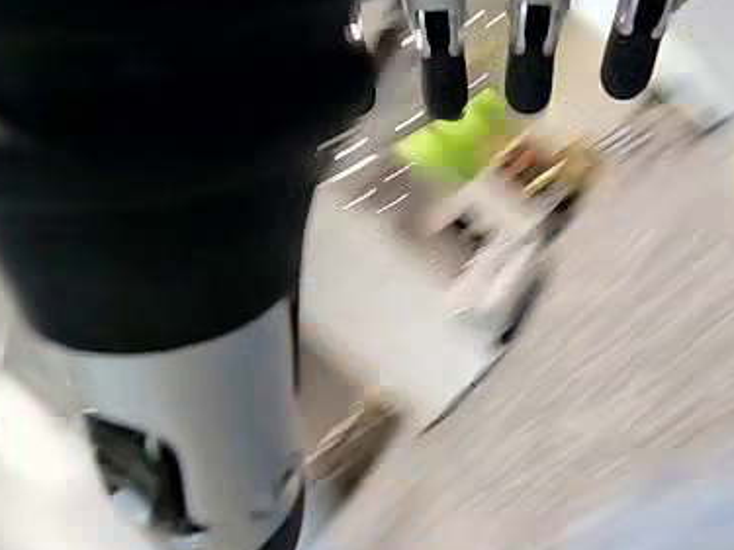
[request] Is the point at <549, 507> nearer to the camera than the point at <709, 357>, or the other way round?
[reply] the point at <709, 357>
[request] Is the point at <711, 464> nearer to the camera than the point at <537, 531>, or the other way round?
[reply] the point at <711, 464>
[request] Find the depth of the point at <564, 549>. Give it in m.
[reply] 1.74 m
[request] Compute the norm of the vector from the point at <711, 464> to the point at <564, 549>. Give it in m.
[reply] 0.52 m
